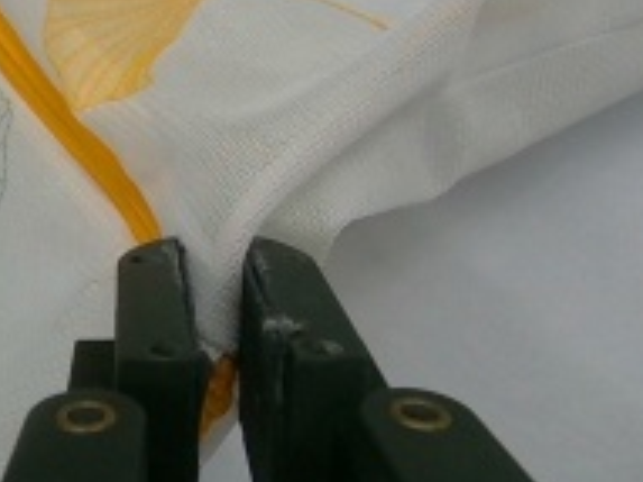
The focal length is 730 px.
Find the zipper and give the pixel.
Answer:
(11,79)

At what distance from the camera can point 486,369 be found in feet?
0.527

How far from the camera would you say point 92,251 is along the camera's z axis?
0.522ft

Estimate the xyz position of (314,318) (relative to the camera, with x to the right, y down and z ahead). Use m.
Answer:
(-0.001, 0.009, 0.084)

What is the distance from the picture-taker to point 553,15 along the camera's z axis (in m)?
0.148

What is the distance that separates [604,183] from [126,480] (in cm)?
14.2

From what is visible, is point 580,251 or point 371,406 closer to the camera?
point 371,406

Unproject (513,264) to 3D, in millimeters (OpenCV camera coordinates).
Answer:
(40, 5, 168)

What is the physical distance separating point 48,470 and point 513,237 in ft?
0.426

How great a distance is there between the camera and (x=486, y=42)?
0.142m

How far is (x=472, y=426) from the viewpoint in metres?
0.072

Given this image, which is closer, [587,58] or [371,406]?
[371,406]

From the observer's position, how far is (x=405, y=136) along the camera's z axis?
0.457ft

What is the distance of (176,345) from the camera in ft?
0.255

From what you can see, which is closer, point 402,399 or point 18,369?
point 402,399

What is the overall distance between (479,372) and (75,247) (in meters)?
0.092

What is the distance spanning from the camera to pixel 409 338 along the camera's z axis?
16.3cm

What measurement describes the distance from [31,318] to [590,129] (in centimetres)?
13.4
